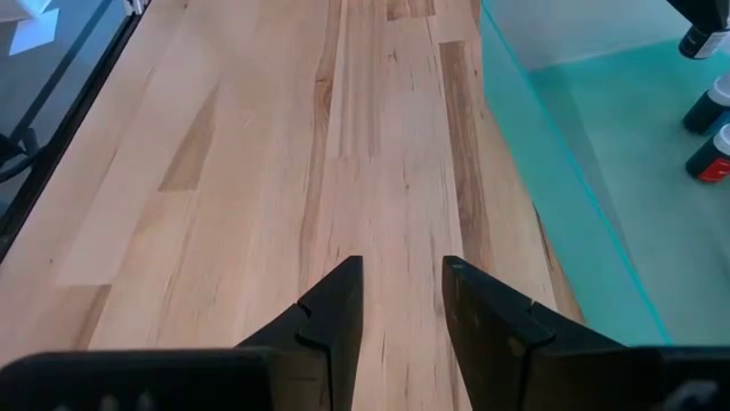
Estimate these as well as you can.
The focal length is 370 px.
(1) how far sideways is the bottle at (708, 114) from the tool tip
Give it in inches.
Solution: 7.4 right
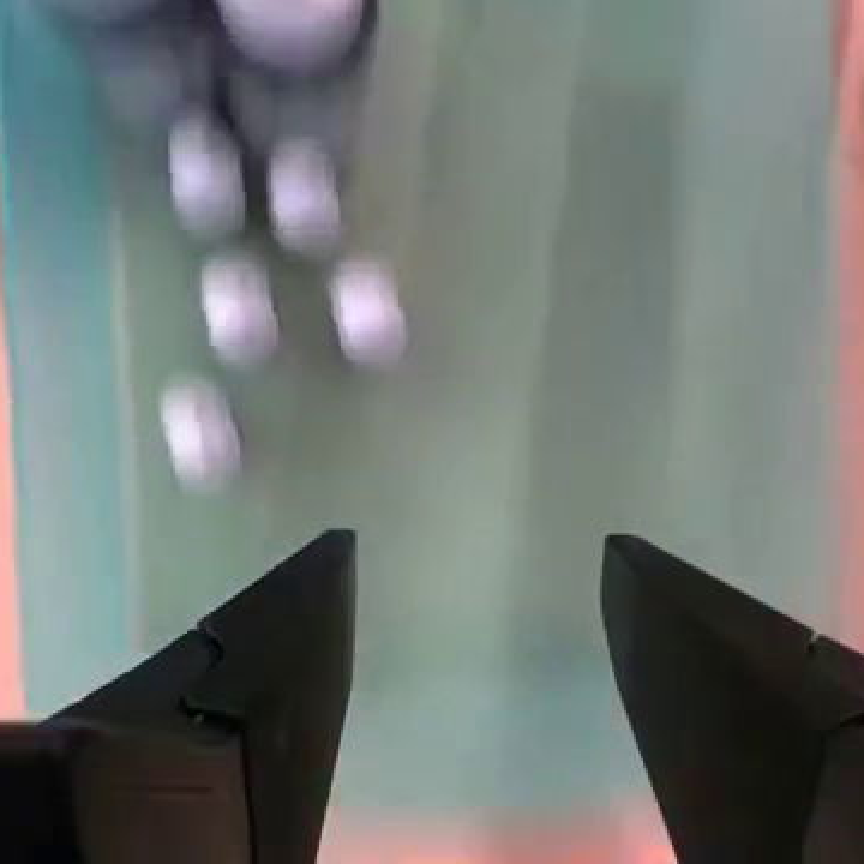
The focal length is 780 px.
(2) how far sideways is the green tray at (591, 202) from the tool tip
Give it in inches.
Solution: 1.6 right
